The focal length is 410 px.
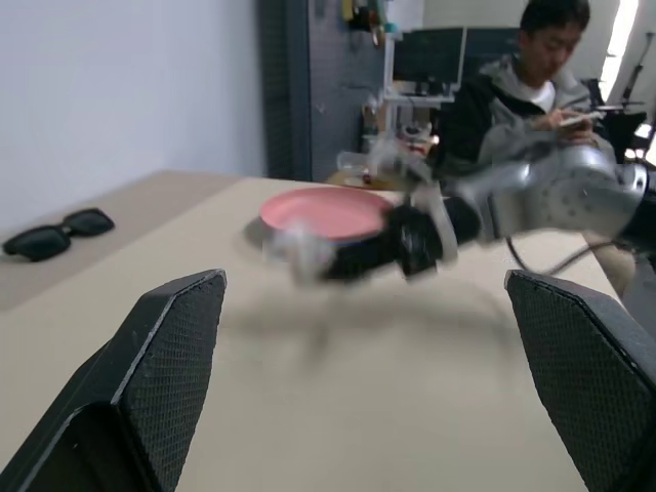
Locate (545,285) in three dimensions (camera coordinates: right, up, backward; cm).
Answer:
(4.6, -0.8, -8.6)

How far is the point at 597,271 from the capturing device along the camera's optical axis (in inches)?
18.12

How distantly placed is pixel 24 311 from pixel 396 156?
39.4 cm

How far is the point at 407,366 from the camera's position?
0.328 meters

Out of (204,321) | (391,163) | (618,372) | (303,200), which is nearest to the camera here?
(618,372)

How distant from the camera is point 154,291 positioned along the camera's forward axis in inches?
3.14

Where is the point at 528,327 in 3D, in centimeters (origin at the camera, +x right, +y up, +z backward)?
(4.6, -1.8, -9.3)

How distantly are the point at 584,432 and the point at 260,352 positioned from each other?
296 millimetres

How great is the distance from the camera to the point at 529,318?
9.2cm

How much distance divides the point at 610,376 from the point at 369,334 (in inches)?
11.93

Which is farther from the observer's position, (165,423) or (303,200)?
(303,200)

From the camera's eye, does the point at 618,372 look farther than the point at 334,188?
No

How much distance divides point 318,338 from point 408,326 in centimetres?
8.4

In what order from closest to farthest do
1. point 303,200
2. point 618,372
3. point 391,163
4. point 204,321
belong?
1. point 618,372
2. point 204,321
3. point 391,163
4. point 303,200

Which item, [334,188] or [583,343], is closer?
[583,343]

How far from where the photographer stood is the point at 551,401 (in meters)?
0.083

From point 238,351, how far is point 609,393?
312mm

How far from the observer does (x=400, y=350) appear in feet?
1.131

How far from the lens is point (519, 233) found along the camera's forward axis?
0.350 metres

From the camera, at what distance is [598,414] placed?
68 millimetres

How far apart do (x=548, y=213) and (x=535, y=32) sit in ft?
3.350

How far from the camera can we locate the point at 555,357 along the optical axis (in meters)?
0.081

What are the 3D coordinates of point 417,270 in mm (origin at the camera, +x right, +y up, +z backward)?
(73, -18, -336)
